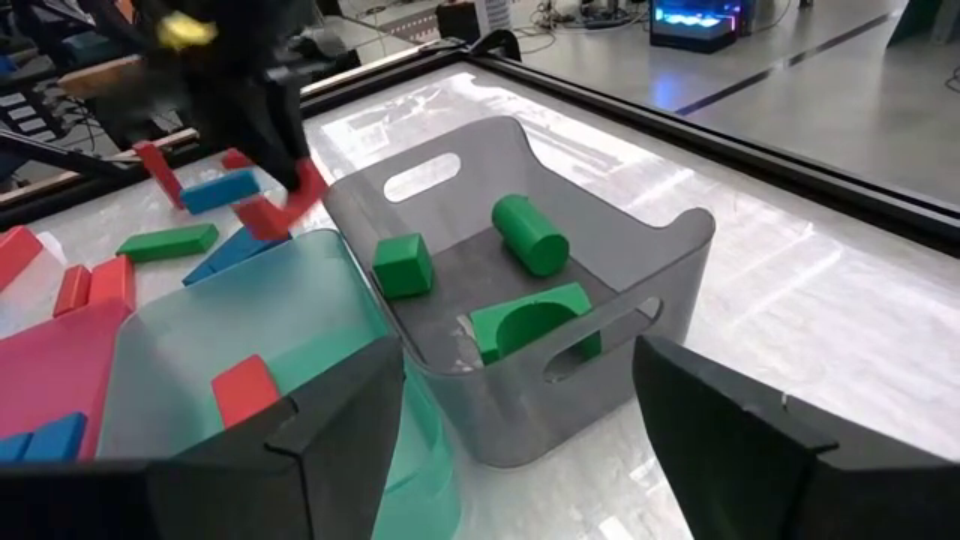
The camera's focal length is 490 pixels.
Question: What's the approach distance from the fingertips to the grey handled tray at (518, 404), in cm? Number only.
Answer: 6.4

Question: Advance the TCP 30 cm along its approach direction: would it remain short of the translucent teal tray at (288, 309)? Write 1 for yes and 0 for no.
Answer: 0

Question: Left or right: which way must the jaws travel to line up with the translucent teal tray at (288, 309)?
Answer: left

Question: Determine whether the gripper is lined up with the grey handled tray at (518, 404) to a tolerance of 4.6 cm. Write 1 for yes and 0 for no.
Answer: 0

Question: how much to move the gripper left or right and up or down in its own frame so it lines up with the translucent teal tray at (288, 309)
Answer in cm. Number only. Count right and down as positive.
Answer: (-12.9, 7.5)

